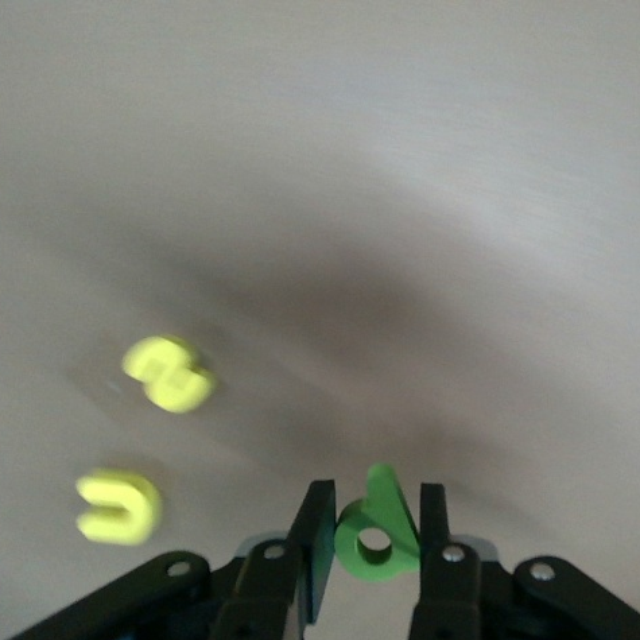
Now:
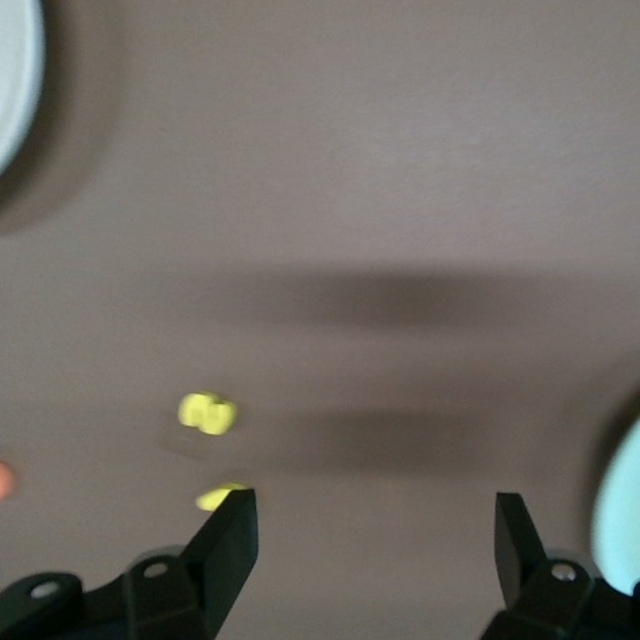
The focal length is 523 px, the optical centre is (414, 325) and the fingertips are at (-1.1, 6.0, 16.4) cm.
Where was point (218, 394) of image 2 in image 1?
[198, 357]
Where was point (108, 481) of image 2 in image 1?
out of view
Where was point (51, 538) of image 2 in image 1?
out of view
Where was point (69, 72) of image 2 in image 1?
out of view
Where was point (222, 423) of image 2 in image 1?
[184, 400]
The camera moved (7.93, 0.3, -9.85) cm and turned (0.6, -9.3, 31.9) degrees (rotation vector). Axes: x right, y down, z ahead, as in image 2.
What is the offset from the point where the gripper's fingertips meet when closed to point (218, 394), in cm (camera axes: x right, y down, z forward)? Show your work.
Match in image 1: (198, 357)
Lens distortion: small
Without the rotation = (198, 357) rotated by (-0.6, 9.3, -31.9) degrees = (335, 443)
Shift in x = 335 - 218 = 117 px
Pixels from centre = 335 - 414 = -79 px
Depth = (focal length · move right - pixels from centre · move ahead) / shift = (523 · 7.93 - (-79) · (-9.85)) / 117 = (4147.39 - 778.15) / 117 = 3369.24 / 117 = 28.8 cm
Right of the camera = (x - centre x) · depth / focal length = (218 - 414) · 28.8 / 523 = -10.8 cm
Down from the camera = (y - centre y) · depth / focal length = (394 - 325) · 28.8 / 523 = 3.8 cm
Offset = (right, down, depth) - fingertips = (-10.8, 3.8, 28.8) - (-1.1, 6.0, 16.4) = (-9.7, -2.2, 12.4) cm
Would closing now pinch that exact spot? no
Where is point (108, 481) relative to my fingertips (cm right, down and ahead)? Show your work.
Match in image 1: out of view, so can't triangulate
Depth ≈ 29.7 cm
Right of the camera ≈ -17.6 cm
Down from the camera ≈ 9.0 cm
Offset = (right, down, depth) - fingertips = (-17.6, 9.0, 29.7) - (-1.1, 6.0, 16.4) = (-16.5, 3.0, 13.3) cm
Would closing now pinch that exact spot? no
